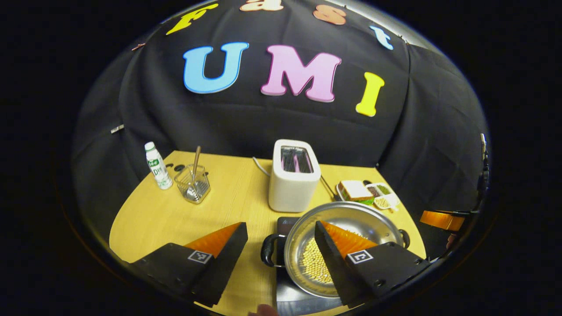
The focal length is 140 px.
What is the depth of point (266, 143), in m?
0.651
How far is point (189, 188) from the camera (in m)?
0.317
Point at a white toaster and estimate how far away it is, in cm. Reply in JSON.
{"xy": [286, 191], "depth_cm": 32.3}
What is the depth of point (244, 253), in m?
0.246
